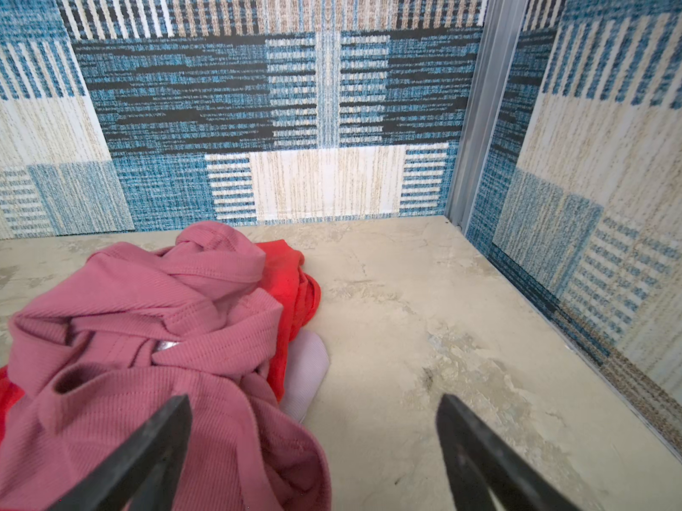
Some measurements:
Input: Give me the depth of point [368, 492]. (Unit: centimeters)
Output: I'd say 18.4 cm.
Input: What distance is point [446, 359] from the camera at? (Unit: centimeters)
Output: Its depth is about 26.9 cm.
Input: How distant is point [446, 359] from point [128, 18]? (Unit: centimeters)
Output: It's about 52.3 cm.
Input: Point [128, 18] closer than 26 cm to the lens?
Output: No
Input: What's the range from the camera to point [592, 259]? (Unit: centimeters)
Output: 32.5 cm or so.
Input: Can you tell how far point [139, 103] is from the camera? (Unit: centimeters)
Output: 38.4 cm or so.
